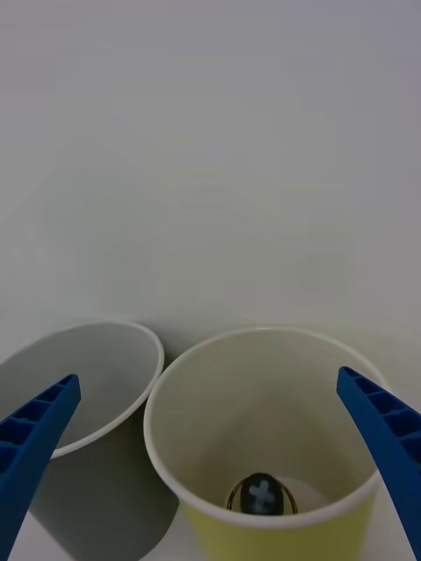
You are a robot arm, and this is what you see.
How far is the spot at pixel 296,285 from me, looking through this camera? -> Around 36.6 cm.
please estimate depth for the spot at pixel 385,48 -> Around 26.8 cm.
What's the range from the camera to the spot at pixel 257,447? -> Around 42.8 cm.
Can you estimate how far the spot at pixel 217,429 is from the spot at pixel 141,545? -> Around 16.7 cm.
